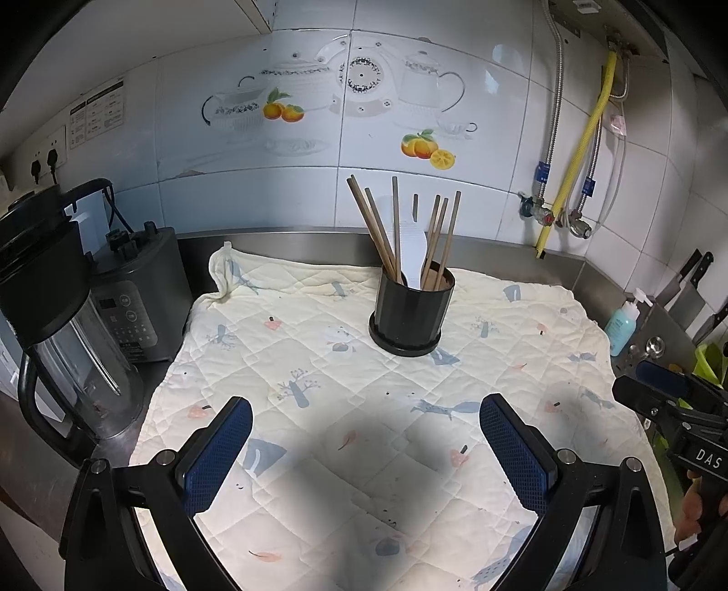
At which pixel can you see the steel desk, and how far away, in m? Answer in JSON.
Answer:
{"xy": [523, 255], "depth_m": 0.527}

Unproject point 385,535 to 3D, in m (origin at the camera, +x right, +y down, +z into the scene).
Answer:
(0.020, 0.206, 0.202)

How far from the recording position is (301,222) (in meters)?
0.459

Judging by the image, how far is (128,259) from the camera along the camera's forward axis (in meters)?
0.255

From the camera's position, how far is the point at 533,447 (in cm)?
7.0

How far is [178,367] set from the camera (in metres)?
0.325

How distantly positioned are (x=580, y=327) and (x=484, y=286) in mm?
249

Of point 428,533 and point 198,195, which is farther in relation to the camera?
point 198,195

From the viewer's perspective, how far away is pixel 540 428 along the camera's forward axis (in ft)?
0.989

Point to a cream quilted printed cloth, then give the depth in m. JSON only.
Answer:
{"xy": [319, 346], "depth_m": 0.394}

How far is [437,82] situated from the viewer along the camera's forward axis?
32.5 cm

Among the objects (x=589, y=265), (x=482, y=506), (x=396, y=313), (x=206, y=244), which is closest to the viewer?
(x=482, y=506)

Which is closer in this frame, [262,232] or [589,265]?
[262,232]

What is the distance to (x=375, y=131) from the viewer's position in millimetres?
376

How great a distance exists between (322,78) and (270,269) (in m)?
0.335

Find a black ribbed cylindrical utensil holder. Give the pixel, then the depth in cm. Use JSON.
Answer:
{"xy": [407, 309], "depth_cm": 35.6}

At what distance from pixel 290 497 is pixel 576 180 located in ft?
2.341

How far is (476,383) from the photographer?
0.363 metres

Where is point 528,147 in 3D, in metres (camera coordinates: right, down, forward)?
(0.315, -0.322, 0.400)

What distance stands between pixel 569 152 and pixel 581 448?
0.562 m
